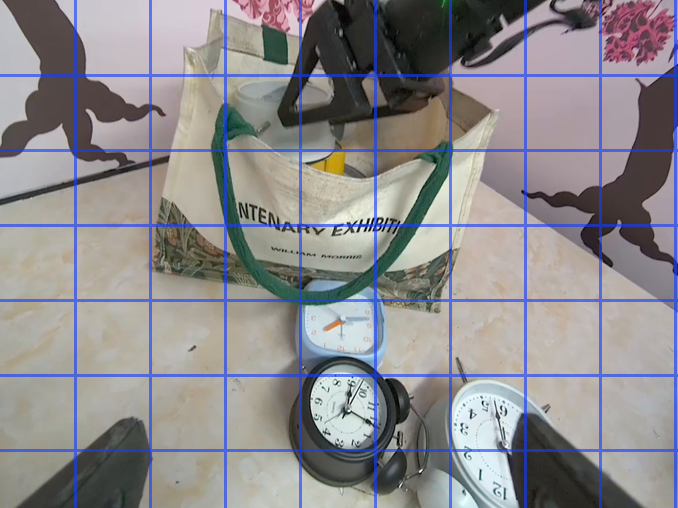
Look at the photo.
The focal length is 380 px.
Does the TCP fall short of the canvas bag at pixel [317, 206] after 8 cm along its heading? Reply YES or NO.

YES

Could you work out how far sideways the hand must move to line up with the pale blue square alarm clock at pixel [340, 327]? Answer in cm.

1.8 right

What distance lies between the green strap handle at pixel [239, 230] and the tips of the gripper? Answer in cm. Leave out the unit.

22.2

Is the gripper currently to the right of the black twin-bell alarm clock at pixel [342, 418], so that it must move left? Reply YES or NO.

NO

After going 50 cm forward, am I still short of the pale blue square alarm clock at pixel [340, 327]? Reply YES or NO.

NO

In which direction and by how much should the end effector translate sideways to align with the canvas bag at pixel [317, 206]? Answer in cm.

0.4 left

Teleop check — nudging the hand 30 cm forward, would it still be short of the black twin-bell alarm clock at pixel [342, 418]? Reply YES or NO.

NO

